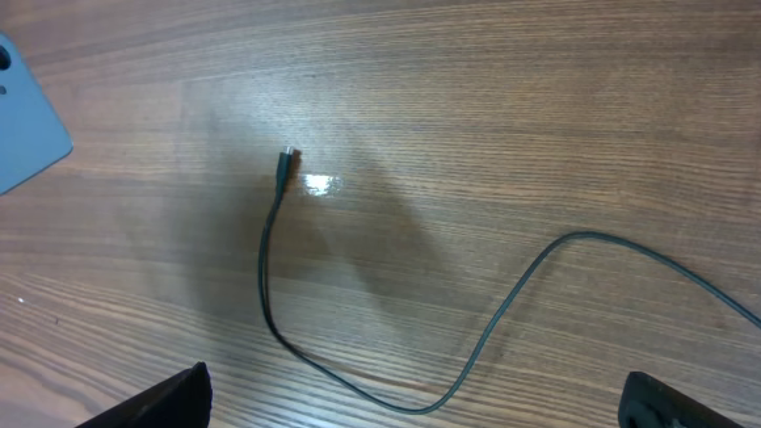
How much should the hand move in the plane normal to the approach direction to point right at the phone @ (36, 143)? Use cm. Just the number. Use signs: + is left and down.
(+21.0, -2.1)
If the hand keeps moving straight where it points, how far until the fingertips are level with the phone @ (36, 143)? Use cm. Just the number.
15.8
